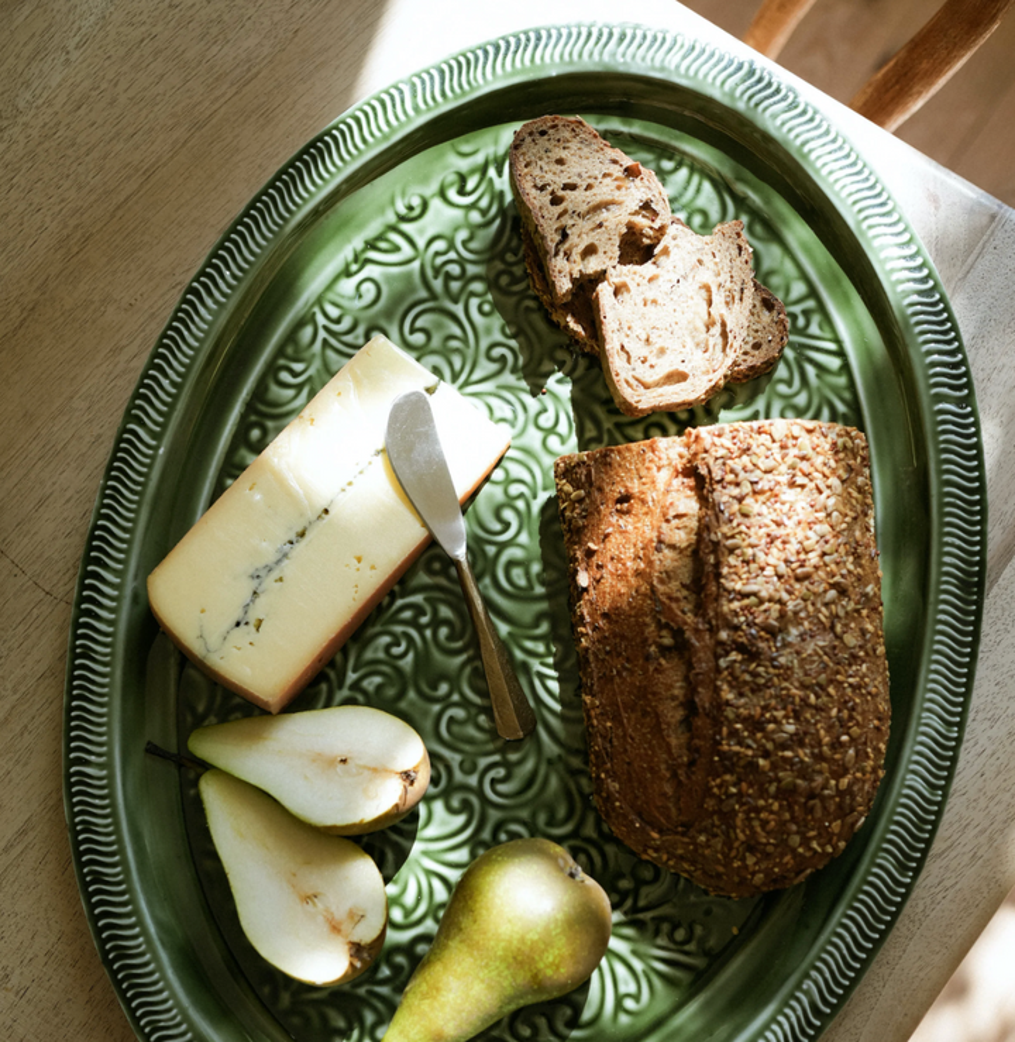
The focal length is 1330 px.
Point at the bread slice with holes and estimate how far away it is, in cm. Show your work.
Location: (675, 319)
Edge pixels: (622, 411), (733, 222)
Span in the image = sqrt((733 - 622)**2 + (411 - 222)**2) = 219 px
Actual span ~ 8.9 cm
Distance from the camera = focal length * actual span / span in the image = 1330 * 8.9 / 219 = 54.1 cm
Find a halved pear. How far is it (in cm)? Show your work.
Location: (326, 764)
Edge pixels: (188, 742), (427, 781)
Span in the image = sqrt((427 - 188)**2 + (781 - 742)**2) = 242 px
Actual span ~ 9.4 cm
Distance from the camera = focal length * actual span / span in the image = 1330 * 9.4 / 242 = 51.7 cm
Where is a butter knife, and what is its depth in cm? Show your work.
Location: (451, 537)
Edge pixels: (401, 396), (522, 735)
Span in the image = sqrt((522 - 401)**2 + (735 - 396)**2) = 360 px
Actual span ~ 14.4 cm
Distance from the camera = focal length * actual span / span in the image = 1330 * 14.4 / 360 = 53.2 cm
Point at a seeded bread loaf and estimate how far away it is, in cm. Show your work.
Location: (729, 645)
Edge pixels: (712, 429), (750, 894)
Span in the image = sqrt((750 - 712)**2 + (894 - 429)**2) = 467 px
Actual span ~ 17.3 cm
Distance from the camera = focal length * actual span / span in the image = 1330 * 17.3 / 467 = 49.3 cm
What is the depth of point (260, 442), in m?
0.55
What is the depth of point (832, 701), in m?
0.48
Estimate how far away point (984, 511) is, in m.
0.53
